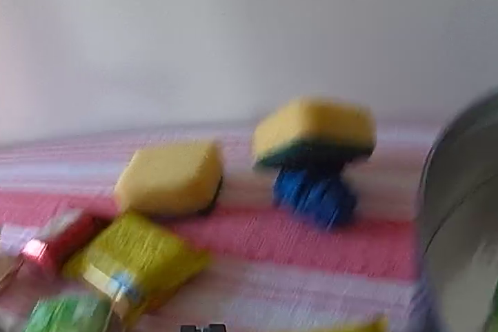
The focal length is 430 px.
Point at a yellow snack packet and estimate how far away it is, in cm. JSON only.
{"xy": [138, 261], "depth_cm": 23.5}
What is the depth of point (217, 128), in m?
0.365
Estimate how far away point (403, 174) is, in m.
0.247
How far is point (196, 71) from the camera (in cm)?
33.5
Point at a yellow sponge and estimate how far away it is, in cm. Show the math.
Pixel: (164, 180)
Edge pixels: (115, 186), (222, 174)
Size in pixels = √((222 − 115)² + (186 − 174)²) = 108 px
Actual size ≈ 7.2 cm
Depth = focal length × actual size ÷ size in pixels = 430 × 7.2 ÷ 108 = 28.7 cm
